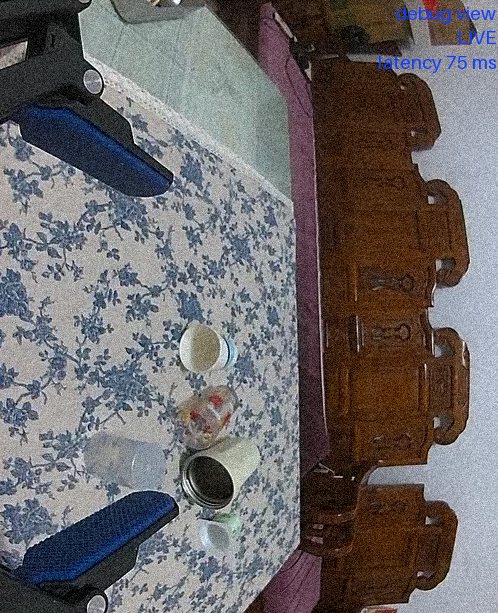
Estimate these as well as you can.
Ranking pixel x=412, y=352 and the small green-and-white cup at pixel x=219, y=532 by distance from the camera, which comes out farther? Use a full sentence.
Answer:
Of the two, pixel x=412, y=352 and the small green-and-white cup at pixel x=219, y=532, the farther is pixel x=412, y=352.
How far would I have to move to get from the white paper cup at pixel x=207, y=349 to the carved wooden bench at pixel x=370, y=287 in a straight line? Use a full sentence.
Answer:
Measured in 3D, the distance from the white paper cup at pixel x=207, y=349 to the carved wooden bench at pixel x=370, y=287 is 1192 mm.
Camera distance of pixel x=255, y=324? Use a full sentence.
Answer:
Pixel x=255, y=324 lies at roughly 769 mm from the camera.
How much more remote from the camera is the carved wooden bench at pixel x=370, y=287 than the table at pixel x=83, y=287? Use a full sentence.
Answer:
The additional distance from the camera to the carved wooden bench at pixel x=370, y=287, beyond the table at pixel x=83, y=287, is 1160 mm.
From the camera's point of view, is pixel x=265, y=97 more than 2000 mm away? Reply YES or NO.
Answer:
NO
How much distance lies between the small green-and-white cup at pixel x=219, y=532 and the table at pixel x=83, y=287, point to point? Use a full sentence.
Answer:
Going straight from the small green-and-white cup at pixel x=219, y=532 to the table at pixel x=83, y=287 covers 431 mm.
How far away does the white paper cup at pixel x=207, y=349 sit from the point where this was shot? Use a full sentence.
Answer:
The distance between the camera and the white paper cup at pixel x=207, y=349 comes out to 527 mm.
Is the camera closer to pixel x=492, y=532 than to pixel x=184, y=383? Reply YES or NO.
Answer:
NO
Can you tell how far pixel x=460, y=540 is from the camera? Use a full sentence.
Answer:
The distance between the camera and pixel x=460, y=540 comes out to 1270 mm.
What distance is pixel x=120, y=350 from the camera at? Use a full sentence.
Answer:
The depth of pixel x=120, y=350 is 436 mm.
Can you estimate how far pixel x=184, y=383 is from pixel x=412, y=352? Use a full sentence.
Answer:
Measured in 3D, the distance from pixel x=412, y=352 to pixel x=184, y=383 is 1232 mm.
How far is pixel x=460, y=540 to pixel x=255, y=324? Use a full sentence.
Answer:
The actual distance between pixel x=460, y=540 and pixel x=255, y=324 is close to 1539 mm.
